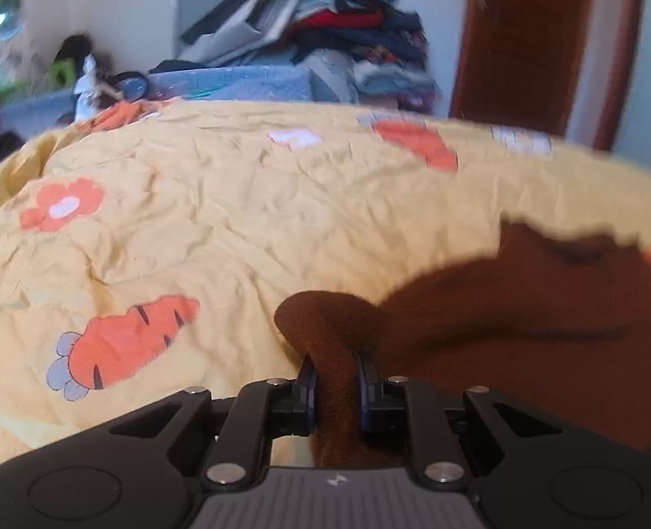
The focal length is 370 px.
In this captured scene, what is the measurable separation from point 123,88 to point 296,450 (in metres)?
0.90

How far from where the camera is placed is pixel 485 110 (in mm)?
2108

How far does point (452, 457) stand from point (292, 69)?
0.82m

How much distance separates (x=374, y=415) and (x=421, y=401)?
15 millimetres

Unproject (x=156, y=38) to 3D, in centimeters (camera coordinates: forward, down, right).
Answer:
(193.6, -148.4, -111.7)

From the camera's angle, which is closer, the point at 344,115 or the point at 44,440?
the point at 44,440

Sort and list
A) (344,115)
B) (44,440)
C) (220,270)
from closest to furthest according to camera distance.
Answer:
1. (44,440)
2. (220,270)
3. (344,115)

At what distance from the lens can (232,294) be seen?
207mm

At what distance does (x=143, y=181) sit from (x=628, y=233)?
487 mm

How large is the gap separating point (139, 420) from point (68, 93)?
0.99m

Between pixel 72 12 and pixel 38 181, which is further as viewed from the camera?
pixel 72 12

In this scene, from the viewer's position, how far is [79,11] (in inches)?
67.94

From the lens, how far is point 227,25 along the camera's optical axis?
1359mm

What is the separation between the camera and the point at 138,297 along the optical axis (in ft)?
0.66

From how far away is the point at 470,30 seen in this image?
1804 mm

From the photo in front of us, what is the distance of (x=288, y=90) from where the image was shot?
27.48 inches

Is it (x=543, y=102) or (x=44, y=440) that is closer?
(x=44, y=440)

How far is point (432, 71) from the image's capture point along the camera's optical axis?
2011mm

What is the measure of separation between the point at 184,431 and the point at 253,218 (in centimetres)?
21.0

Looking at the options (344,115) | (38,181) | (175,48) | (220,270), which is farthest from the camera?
(175,48)

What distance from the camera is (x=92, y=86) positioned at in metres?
0.50

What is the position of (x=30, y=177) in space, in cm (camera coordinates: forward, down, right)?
(32.2, -10.2, -34.1)

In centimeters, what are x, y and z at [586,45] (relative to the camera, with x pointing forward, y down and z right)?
(169.3, -147.0, 170.2)
